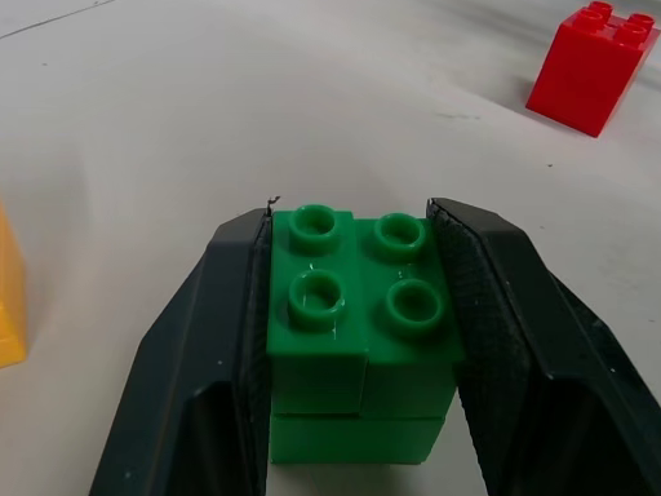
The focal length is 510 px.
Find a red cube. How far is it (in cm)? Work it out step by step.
Location: (598, 52)
Edge pixels: (568, 124), (615, 17)
Apparent size = sqrt((615 - 568)^2 + (124 - 17)^2) = 117 px
Real size: about 4.7 cm
Distance from the camera = focal length * real size / apparent size = 510 * 4.7 / 117 = 20.5 cm
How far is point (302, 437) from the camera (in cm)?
9.1
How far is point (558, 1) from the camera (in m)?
0.330
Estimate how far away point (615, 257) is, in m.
0.155
